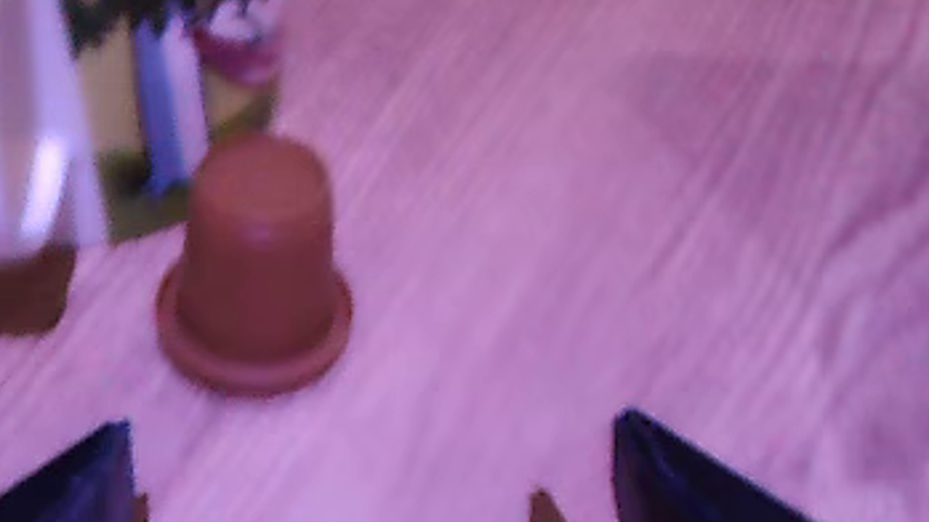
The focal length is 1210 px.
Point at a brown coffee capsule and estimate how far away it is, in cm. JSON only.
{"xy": [254, 304], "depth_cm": 16.6}
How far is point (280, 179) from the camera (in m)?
0.164
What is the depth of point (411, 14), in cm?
24.8
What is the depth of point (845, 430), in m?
0.173
